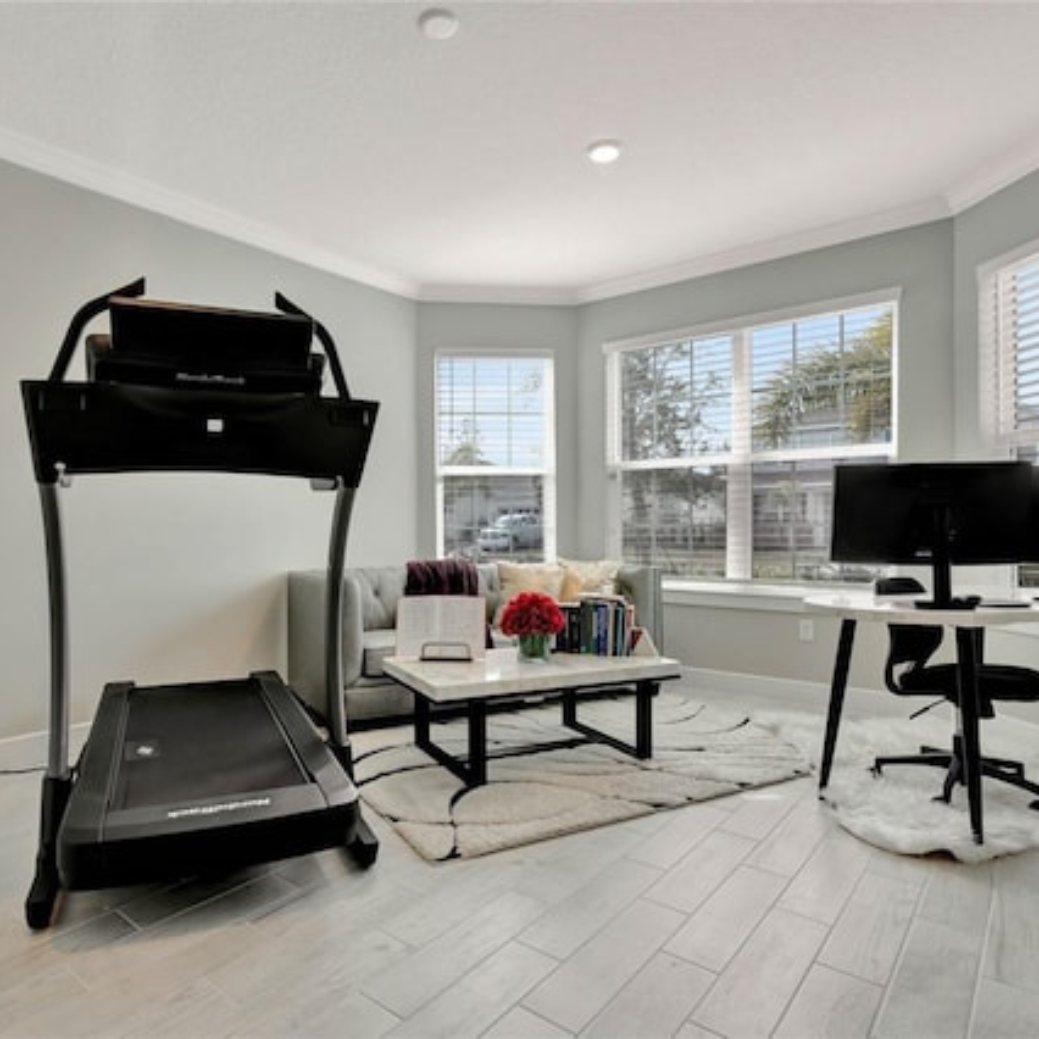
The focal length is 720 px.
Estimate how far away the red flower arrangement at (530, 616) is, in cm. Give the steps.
Endpoints: (498, 619), (564, 619)
True span: about 27.5 cm
Apparent span = 564 - 498 = 66 px
Distance from the camera = focal length * true span / apparent span = 720 * 27.5 / 66 = 300.0 cm
